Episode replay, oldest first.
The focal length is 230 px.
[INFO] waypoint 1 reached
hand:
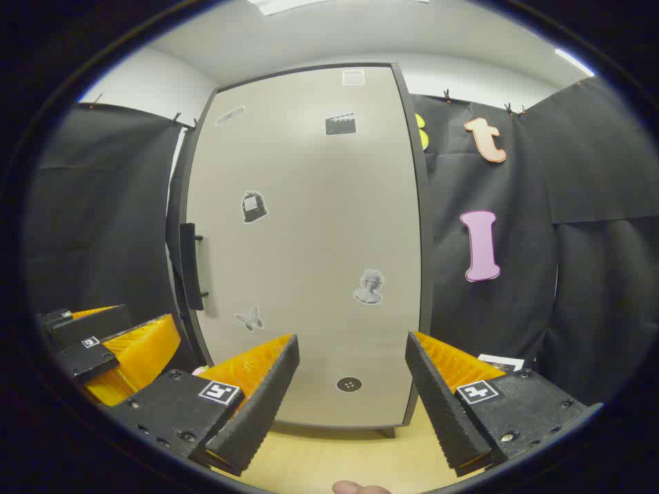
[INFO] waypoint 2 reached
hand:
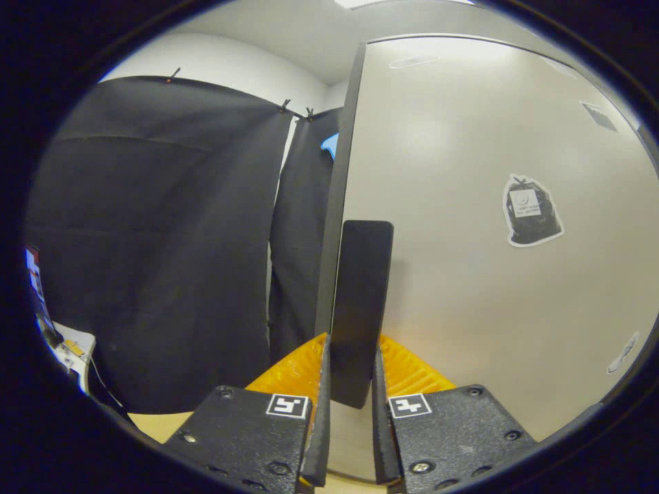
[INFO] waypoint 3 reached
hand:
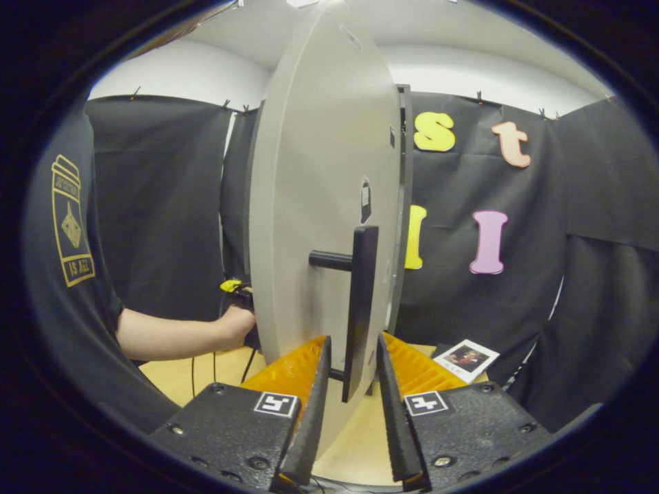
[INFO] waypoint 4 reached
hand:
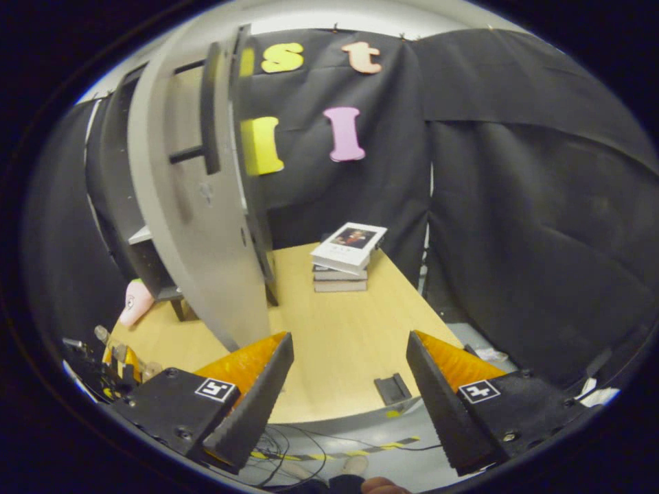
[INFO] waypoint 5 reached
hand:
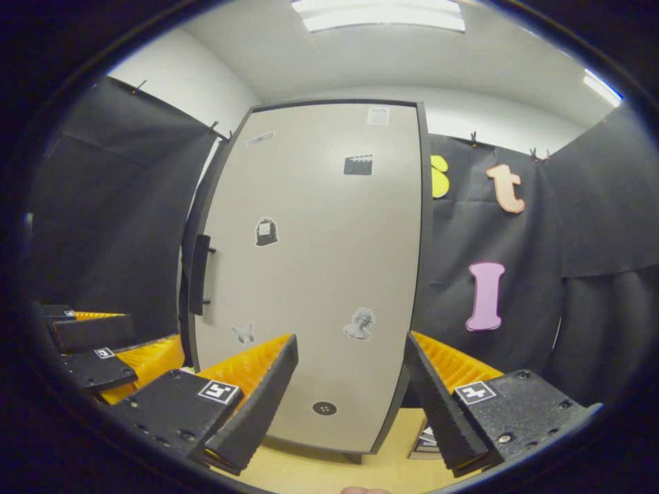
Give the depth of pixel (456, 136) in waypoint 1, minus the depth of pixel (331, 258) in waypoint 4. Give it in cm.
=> 17.8 cm.
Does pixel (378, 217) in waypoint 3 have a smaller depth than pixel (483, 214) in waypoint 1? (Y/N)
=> Y.
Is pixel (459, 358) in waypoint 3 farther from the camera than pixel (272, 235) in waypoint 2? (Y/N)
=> N.
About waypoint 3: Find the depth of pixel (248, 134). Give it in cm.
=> 100.5 cm.
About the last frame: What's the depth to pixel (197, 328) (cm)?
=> 31.3 cm.
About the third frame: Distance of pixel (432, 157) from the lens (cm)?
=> 77.5 cm.
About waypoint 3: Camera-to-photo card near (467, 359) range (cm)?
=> 48.4 cm.
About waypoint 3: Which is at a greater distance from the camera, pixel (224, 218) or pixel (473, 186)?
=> Pixel (224, 218).
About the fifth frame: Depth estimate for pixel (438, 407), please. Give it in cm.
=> 6.2 cm.
